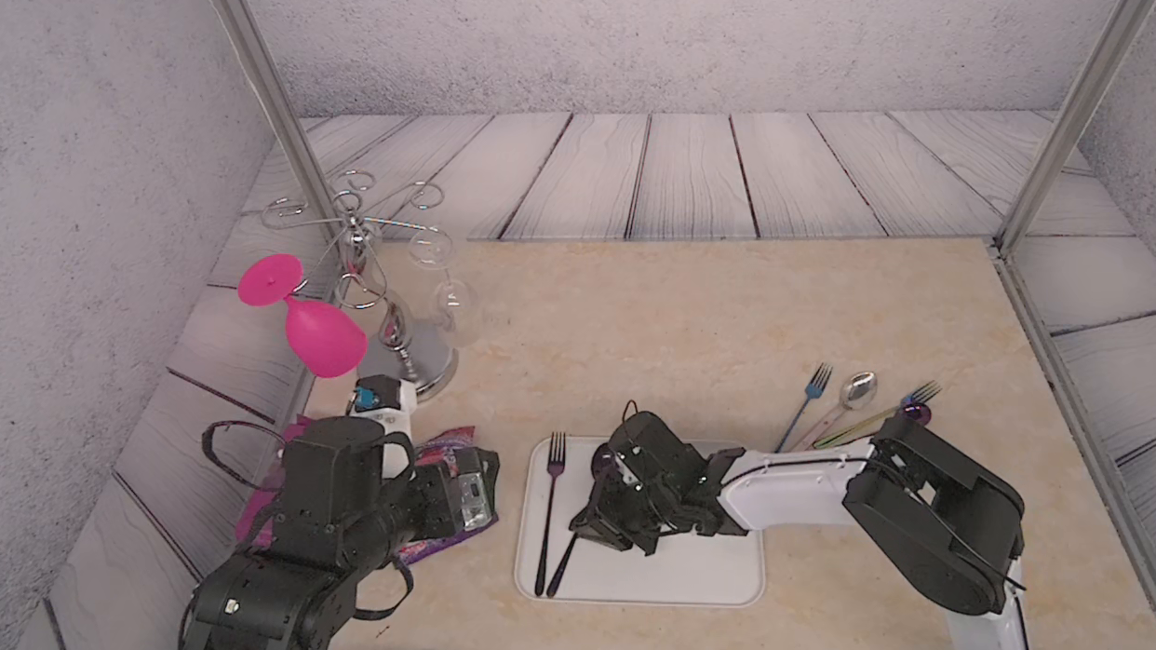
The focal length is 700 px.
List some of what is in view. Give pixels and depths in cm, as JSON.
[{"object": "purple metal spoon", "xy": [557, 574], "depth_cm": 86.5}, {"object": "white plastic tray", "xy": [679, 566], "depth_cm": 86.2}, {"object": "blue handled fork", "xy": [815, 385], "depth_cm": 104.7}, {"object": "purple metal fork", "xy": [556, 443], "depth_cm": 97.4}, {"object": "clear wine glass", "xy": [462, 316], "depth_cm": 95.5}, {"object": "chrome glass holder stand", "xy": [402, 298], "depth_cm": 99.5}]
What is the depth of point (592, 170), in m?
1.157
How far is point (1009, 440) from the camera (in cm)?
98.9
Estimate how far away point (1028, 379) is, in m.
1.058
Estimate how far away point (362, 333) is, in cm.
95.5
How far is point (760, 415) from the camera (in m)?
1.012
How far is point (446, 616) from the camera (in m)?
0.843
